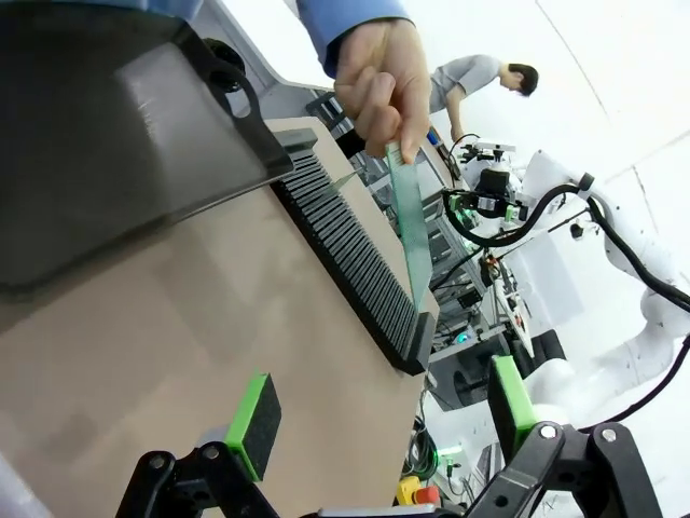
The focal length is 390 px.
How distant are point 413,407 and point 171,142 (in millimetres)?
571

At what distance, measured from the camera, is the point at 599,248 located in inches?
132.49

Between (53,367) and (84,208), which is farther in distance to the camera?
(84,208)

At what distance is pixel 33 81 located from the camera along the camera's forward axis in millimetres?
281

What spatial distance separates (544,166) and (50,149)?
83.7cm

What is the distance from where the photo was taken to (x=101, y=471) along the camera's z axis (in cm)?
22.6

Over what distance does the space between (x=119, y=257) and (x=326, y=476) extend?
1.093 ft

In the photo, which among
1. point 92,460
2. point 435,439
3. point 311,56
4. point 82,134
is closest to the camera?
point 92,460

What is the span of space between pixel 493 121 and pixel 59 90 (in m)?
3.608

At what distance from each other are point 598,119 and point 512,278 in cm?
207.7

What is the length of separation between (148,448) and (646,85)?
4438 millimetres

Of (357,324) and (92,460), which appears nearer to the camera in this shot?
(92,460)

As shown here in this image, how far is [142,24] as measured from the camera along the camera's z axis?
43.4 cm

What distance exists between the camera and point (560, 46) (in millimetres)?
2852

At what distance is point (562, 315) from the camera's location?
7.059 feet

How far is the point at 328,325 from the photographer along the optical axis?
57.2 centimetres

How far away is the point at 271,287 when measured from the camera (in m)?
0.509

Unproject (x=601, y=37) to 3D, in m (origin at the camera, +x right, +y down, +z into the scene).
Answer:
(2.459, -2.183, 2.714)

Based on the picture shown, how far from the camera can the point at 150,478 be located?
3.37 inches

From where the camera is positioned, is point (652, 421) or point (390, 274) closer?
point (390, 274)

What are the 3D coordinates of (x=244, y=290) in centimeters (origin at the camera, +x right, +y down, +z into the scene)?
(-12.2, 3.2, 46.4)

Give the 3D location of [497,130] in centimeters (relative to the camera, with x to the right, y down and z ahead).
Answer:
(142.1, -125.4, 331.3)

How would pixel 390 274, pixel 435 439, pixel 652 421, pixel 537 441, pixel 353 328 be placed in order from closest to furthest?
pixel 537 441, pixel 353 328, pixel 390 274, pixel 435 439, pixel 652 421
